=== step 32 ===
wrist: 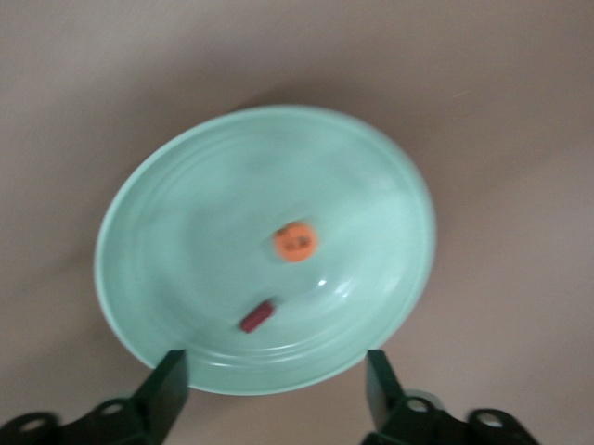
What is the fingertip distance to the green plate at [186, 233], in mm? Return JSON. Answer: {"answer_mm": 92}
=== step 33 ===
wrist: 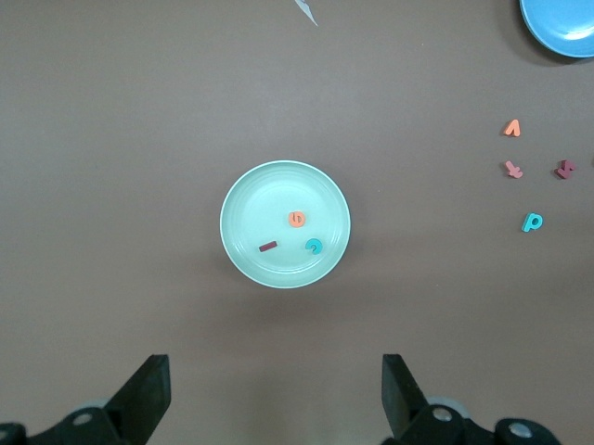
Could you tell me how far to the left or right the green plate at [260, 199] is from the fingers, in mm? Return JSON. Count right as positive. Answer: {"right_mm": -52}
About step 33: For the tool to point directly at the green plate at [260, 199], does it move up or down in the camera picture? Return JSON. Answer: {"answer": "up"}
